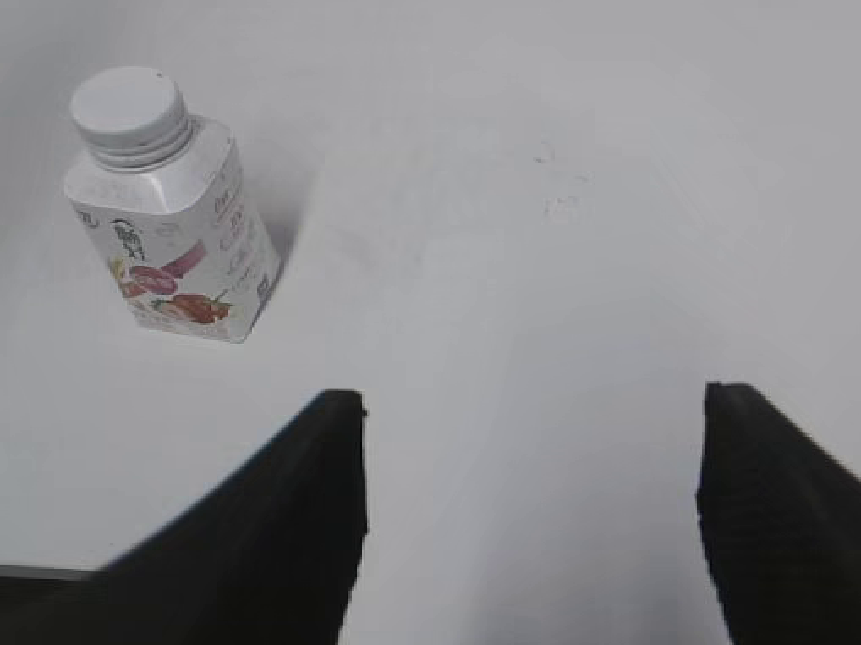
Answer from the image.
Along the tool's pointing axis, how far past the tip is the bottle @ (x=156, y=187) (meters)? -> 0.197
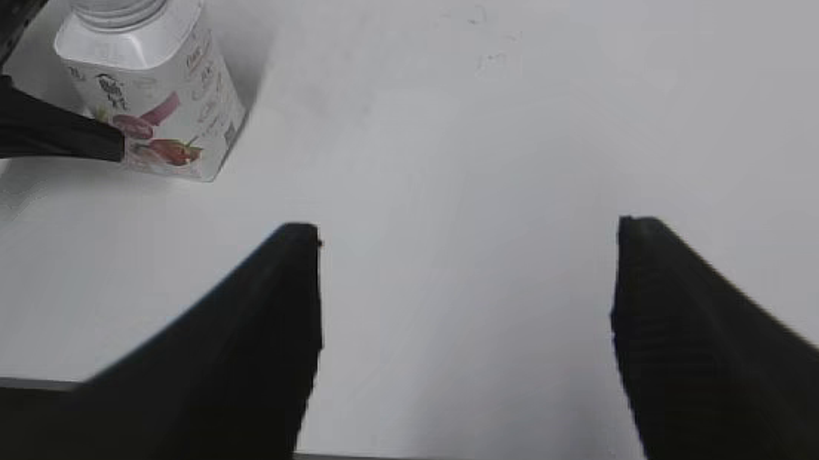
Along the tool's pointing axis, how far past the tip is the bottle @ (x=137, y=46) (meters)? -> 0.197
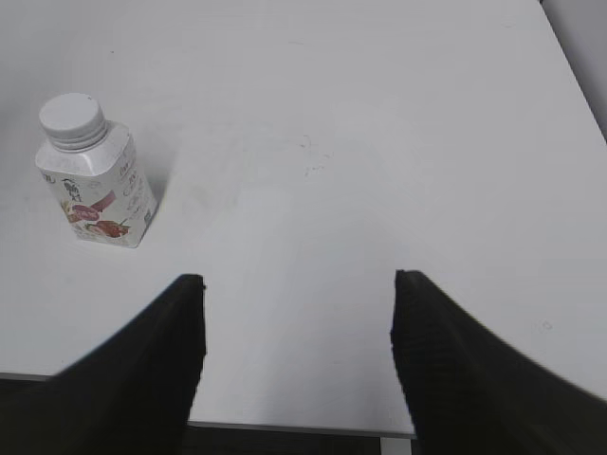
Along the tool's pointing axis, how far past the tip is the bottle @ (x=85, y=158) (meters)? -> 0.197
